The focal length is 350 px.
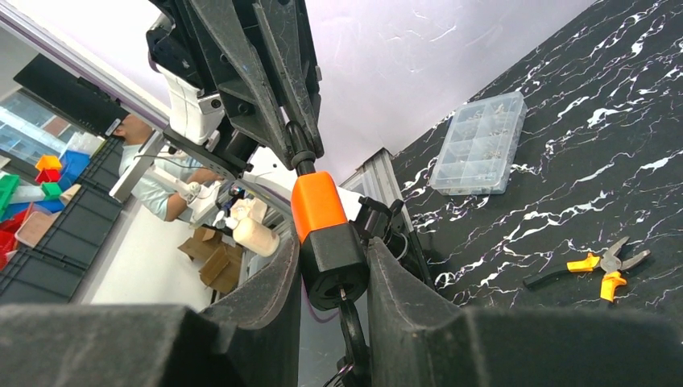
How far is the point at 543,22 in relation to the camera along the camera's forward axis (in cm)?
72.2

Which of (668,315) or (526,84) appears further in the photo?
(526,84)

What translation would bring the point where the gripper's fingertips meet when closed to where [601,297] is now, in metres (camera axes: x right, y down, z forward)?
(0.311, 0.099, 0.254)

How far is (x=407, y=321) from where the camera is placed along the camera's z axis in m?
0.060

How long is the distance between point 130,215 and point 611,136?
281.3 cm

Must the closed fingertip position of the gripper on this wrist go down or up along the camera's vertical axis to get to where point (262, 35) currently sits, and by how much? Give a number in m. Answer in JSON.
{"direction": "up", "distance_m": 0.095}

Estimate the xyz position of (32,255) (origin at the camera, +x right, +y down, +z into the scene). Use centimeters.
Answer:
(-169.8, 32.3, 189.5)

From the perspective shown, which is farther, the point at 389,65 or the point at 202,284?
the point at 202,284

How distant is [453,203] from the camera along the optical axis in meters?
0.652

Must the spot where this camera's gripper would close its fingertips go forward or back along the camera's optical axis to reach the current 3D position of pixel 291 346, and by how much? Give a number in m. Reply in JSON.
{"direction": "back", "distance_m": 0.060}

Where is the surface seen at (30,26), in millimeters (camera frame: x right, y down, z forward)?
(-559, -306, 620)

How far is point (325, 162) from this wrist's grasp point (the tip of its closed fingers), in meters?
0.780

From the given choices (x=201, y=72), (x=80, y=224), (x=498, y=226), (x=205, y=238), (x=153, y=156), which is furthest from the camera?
(x=205, y=238)

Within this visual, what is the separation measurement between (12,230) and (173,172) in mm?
1229

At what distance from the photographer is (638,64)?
1.792ft

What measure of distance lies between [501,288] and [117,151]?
3.042 meters

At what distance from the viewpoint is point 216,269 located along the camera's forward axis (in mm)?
2580

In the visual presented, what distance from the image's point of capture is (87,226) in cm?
222.4

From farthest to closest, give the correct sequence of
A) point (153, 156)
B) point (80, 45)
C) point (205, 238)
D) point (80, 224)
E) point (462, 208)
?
point (205, 238) > point (80, 224) > point (153, 156) > point (80, 45) > point (462, 208)

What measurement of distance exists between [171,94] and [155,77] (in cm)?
38.7

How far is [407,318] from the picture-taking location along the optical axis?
0.063 m

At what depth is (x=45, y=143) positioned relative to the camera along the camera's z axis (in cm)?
259.4

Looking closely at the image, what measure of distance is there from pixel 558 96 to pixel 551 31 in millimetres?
197

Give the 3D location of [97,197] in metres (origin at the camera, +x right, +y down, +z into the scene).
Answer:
(-1.688, 0.006, 2.391)

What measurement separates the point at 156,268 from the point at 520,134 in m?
2.529

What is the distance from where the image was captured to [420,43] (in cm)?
74.0
